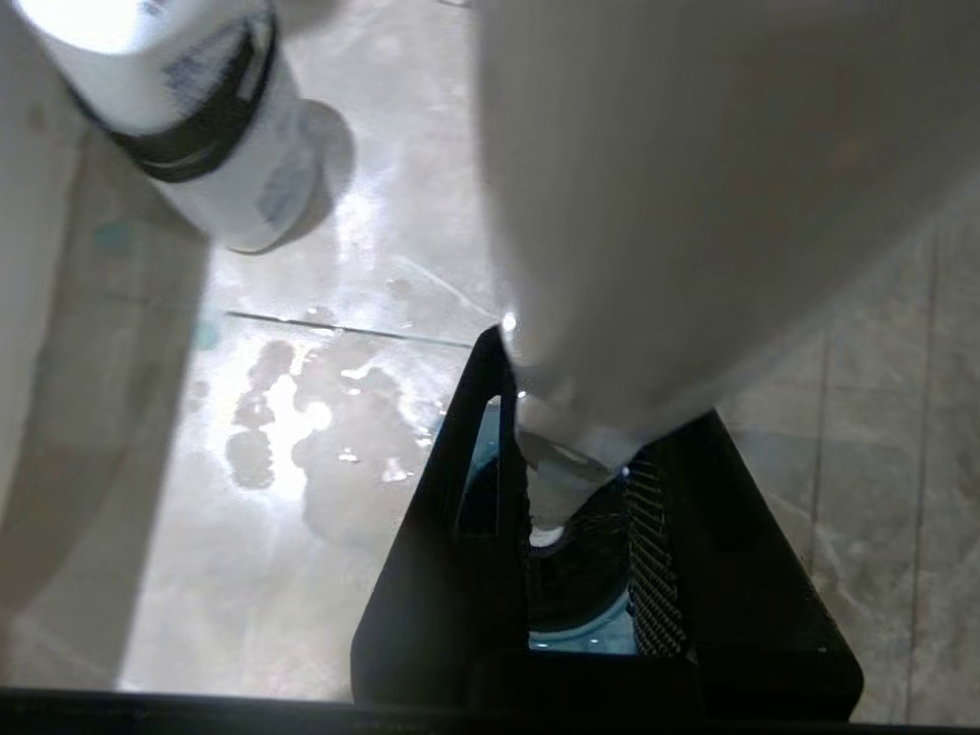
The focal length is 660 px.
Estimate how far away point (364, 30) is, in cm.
45.0
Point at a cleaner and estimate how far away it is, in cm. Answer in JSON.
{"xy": [174, 68], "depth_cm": 22.8}
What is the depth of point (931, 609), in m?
0.451
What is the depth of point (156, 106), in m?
0.238
